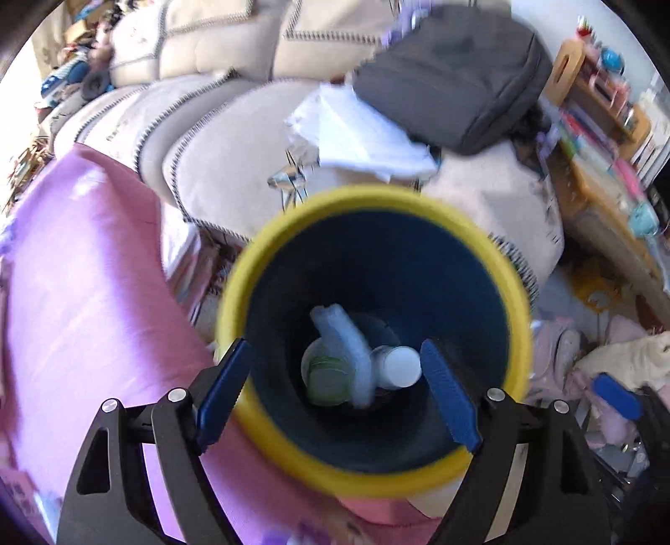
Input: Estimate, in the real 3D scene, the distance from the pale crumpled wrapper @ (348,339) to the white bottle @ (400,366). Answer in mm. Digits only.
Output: 69
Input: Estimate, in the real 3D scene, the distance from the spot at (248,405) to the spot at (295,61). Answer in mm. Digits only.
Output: 1000
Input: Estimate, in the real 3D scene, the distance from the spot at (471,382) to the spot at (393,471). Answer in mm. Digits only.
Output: 105
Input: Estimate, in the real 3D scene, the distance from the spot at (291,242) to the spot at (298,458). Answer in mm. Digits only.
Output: 153
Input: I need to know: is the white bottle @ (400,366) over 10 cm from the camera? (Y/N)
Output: Y.
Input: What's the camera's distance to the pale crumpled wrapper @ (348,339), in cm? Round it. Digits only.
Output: 29
